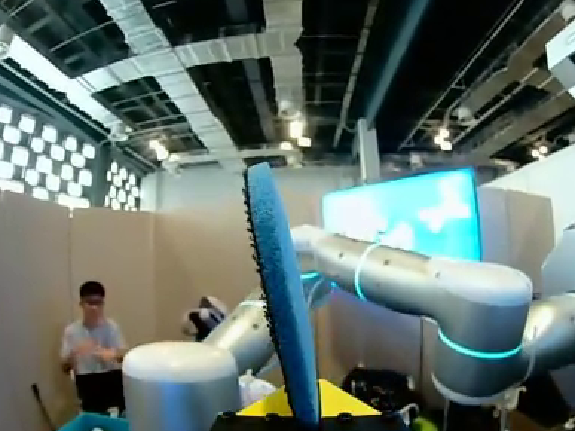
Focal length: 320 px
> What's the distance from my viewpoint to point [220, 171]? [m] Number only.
7.528
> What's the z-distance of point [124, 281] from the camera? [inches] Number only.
97.3
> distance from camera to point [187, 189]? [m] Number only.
7.524
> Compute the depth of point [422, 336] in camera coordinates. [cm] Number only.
198.5
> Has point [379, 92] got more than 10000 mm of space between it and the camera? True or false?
False
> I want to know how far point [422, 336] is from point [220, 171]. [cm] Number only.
642.3
